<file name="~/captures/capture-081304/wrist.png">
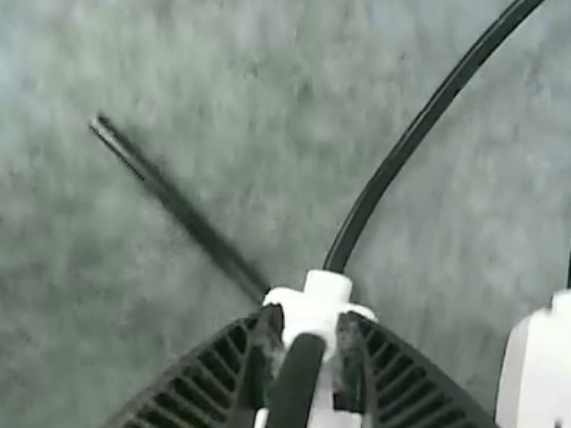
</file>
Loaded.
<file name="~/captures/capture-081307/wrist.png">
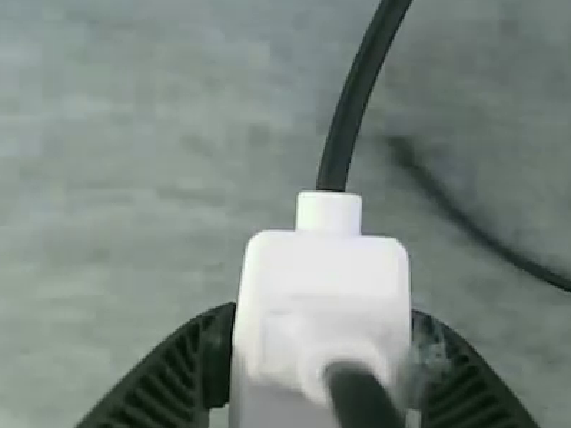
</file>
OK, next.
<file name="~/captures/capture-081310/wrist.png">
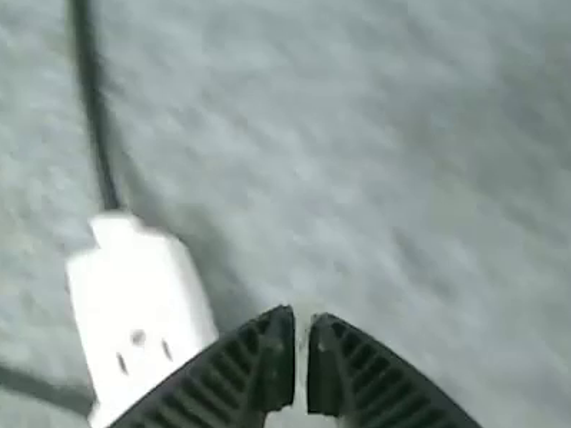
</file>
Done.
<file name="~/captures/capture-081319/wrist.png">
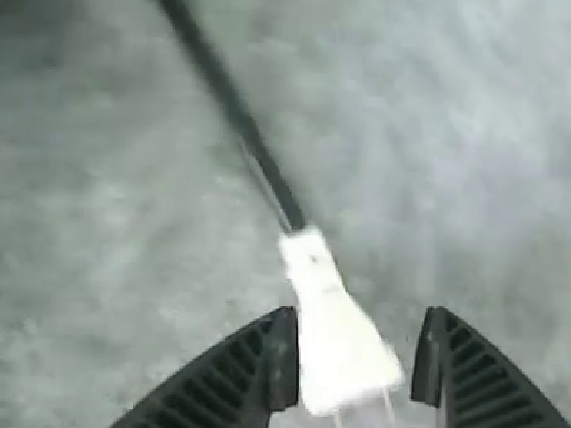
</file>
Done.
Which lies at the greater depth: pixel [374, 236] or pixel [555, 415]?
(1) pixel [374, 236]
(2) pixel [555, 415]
1

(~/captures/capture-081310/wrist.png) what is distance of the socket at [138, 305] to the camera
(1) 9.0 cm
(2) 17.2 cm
2

